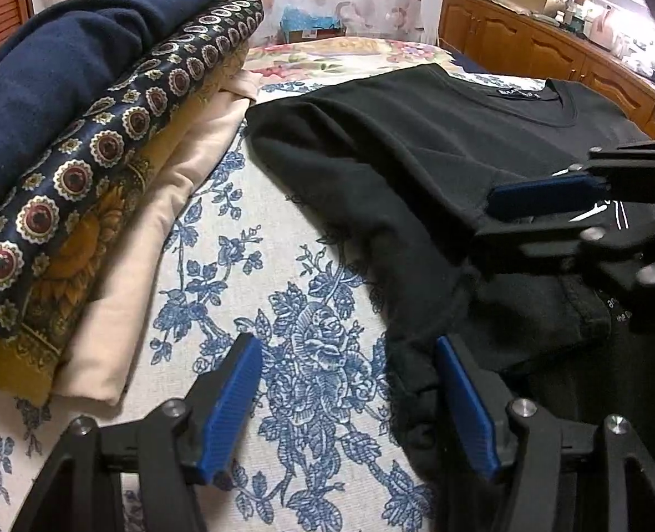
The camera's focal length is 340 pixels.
Does the point at (264, 283) lie farther from the camera than point (230, 433)? yep
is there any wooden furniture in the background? yes, there's a brown wooden cabinet at the back.
Based on this photo, what's the distance between point (509, 37) and the point at (264, 283)? A rough figure will do. 76 inches
Which sits in front relative to the camera, point (126, 329) or point (509, 37)? point (126, 329)
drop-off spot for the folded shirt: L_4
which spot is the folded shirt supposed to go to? it should go to L_4.
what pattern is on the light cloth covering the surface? blue flowers and leaves
Is point (490, 509) at less than 5 inches from the camera? yep
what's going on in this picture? black gripper fingers with blue pads are reaching over a floral cloth that has a dark shirt on one side and a stack of folded fabrics on the other.
